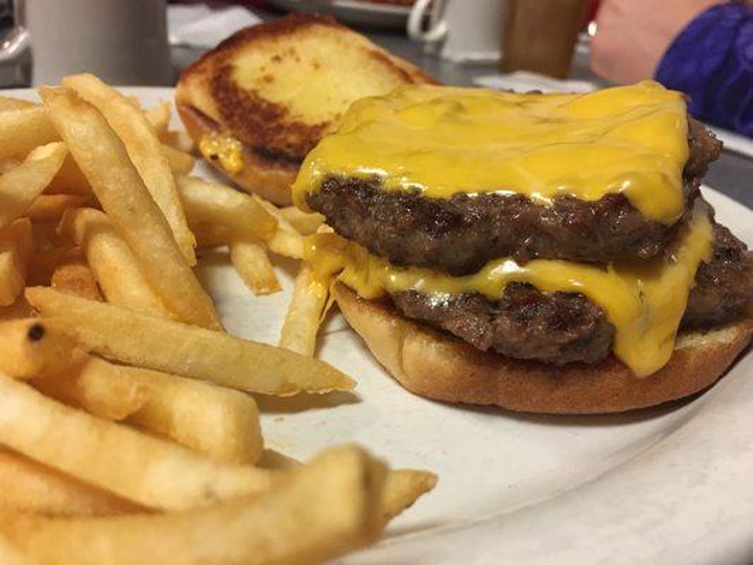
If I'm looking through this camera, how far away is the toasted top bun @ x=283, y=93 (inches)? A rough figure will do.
18 in
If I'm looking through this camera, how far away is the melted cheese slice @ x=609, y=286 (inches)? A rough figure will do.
13 in
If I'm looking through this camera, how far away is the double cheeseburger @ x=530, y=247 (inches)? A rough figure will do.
13 in
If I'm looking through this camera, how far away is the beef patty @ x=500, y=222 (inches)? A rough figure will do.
13 in
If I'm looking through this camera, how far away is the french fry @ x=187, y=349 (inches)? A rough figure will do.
12 in
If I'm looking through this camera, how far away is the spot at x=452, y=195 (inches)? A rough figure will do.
13 in
